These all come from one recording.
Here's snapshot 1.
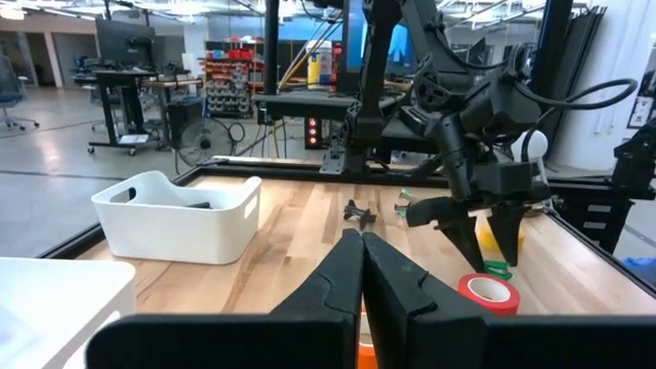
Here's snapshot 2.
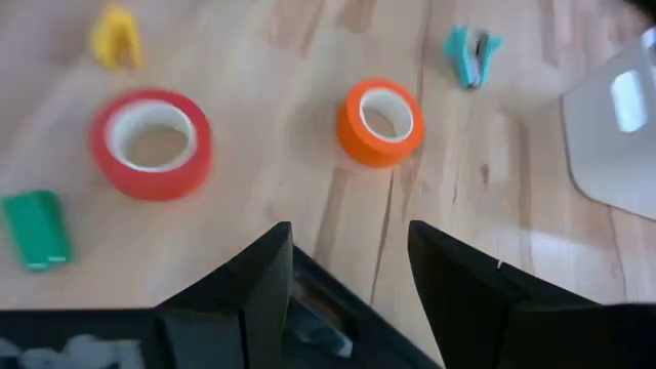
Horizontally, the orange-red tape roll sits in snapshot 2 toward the left.
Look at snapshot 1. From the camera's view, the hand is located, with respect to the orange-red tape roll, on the left.
